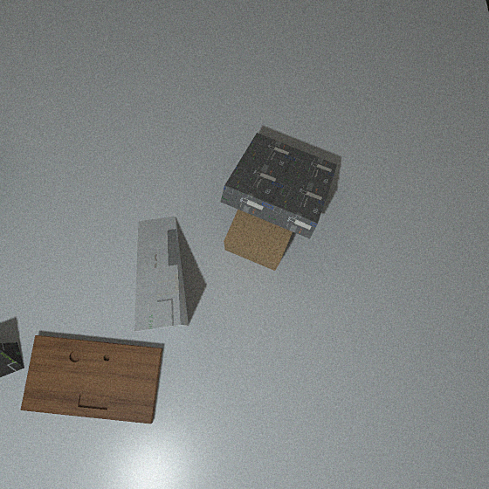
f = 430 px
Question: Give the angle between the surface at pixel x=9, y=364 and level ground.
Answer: 59 degrees

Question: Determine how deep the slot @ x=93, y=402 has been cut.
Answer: 3 mm

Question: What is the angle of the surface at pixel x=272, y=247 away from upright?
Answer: 90 degrees

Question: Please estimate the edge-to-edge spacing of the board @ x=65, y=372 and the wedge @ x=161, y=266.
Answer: 16 mm

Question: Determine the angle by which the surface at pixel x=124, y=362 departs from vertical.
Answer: 90 degrees

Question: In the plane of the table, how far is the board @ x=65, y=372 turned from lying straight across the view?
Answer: 6 degrees

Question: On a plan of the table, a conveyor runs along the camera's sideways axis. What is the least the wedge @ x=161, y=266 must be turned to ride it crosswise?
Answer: 13 degrees

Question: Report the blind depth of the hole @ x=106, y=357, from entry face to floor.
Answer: 4 mm

